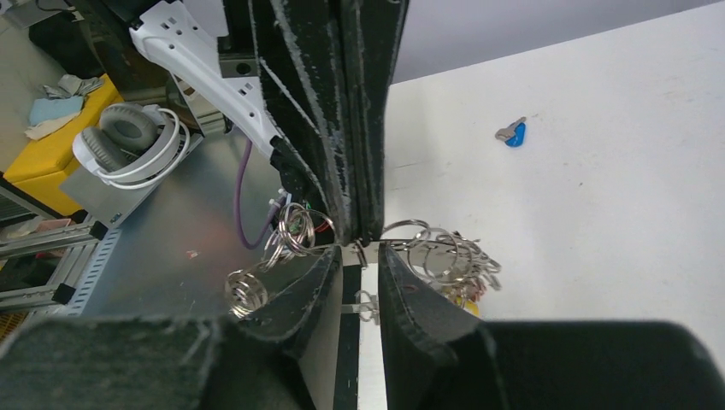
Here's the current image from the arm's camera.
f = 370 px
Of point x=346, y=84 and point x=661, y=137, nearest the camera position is point x=346, y=84.
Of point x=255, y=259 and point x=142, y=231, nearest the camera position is point x=255, y=259.
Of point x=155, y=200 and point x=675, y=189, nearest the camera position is point x=675, y=189.
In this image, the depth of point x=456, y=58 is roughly 27 inches.
